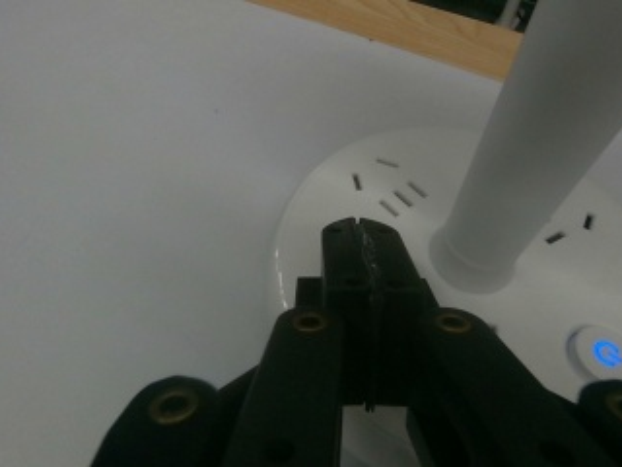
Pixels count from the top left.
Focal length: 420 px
Is there a white stem in view? Write 1 for yes and 0 for no.
Answer: 1
Check whether the camera can see a button. Write 1 for yes and 0 for no.
Answer: 1
